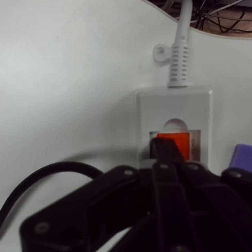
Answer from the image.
Q: distance from camera to point (61, 150)? Tell me briefly.
A: Somewhere near 20.4 cm.
Q: Which is more close to camera, point (172, 239) or point (166, 62)? Answer in a sentence.
A: It's point (172, 239).
Q: Point (172, 239) to point (130, 17), how far? Tell me briefly.
A: 15.1 cm
Q: Point (130, 17) closer than 30 cm to the lens? Write 1 for yes and 0 for no.
A: 1
Q: What's the distance to point (233, 103) from the camera position? Answer in a sentence.
A: It's 19.3 cm away.
